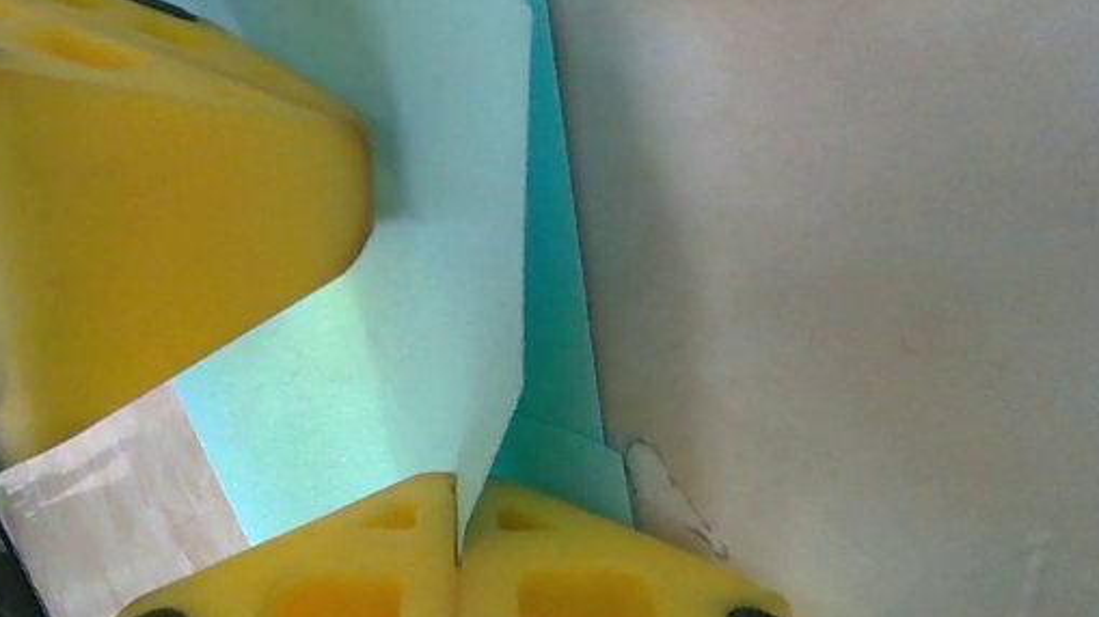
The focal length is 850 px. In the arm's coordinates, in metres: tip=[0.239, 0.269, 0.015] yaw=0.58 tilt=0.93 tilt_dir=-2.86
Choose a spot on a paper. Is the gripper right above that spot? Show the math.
Paper: at (378, 382)
Spot straight below the gripper: (489, 504)
Gap right in the image ≈ -0.020 m
Gap up in the image ≈ 0.008 m
Image right, in the arm's axes = (cos(yaw), sin(yaw)) = (cos(0.58), sin(0.58)) = (0.836, 0.548)
Image up, in the arm's axes = (-sin(yaw), cos(yaw)) = (-0.548, 0.836)
Move = gap right * image right + gap up * image up = -0.020 * (0.836, 0.548) + 0.008 * (-0.548, 0.836) = (-0.021, -0.004) m
Goal = tip + move = (0.239, 0.269) + (-0.021, -0.004) = (0.218, 0.265) m
Length of the move = sqrt((-0.021)^2 + (-0.004)^2) = 0.021 m
Lined up (within 0.02 m)? 0.021 >= 0.02, so no
